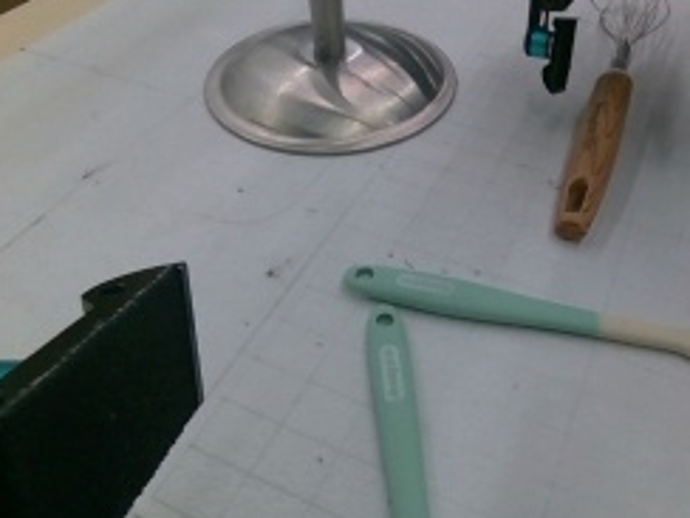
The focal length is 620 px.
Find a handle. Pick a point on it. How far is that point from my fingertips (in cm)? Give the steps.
Where the fingertips would meet: pixel (482, 295), depth ≈ 11.4 cm
Handle: pixel (603, 120), depth ≈ 31.5 cm
Forward = object depth − fingertip depth = 31.5 − 11.4 = 20.1 cm
Right of the fingertips ≈ 8.0 cm
Down from the fingertips ≈ -7.6 cm
Straight-line distance = √(forward² + right² + down²) = √(20.1² + 8.0² + (-7.6)²) = 22.9 cm
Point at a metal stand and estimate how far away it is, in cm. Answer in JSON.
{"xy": [332, 86], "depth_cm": 35.5}
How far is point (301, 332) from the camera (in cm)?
24.5
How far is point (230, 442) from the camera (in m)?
0.212
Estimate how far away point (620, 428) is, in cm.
22.1
